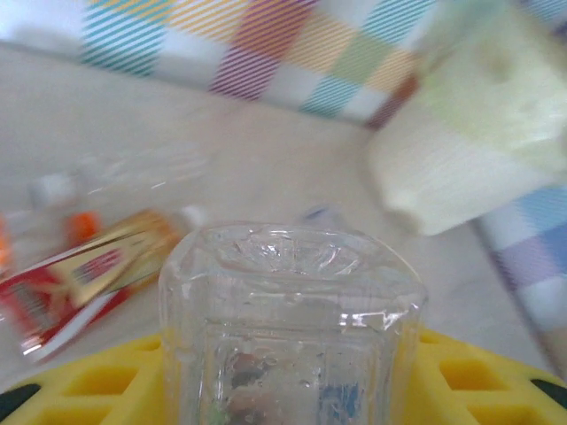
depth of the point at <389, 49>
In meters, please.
I'd say 0.564 m.
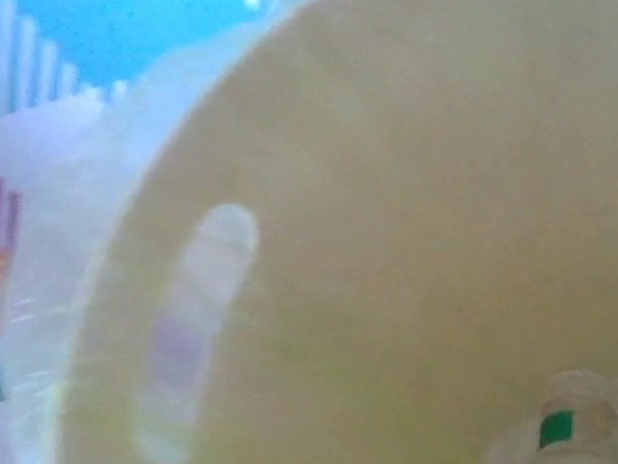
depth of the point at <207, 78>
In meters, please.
I'd say 0.230 m.
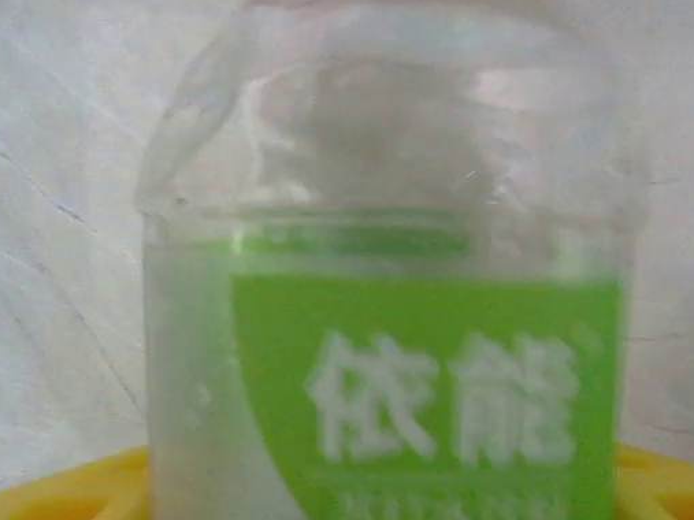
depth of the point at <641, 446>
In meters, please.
I'd say 0.119 m.
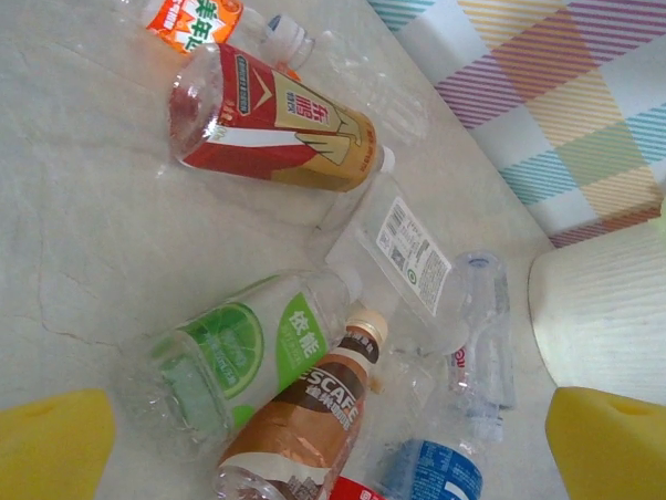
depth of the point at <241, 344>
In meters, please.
I'd say 0.213 m.
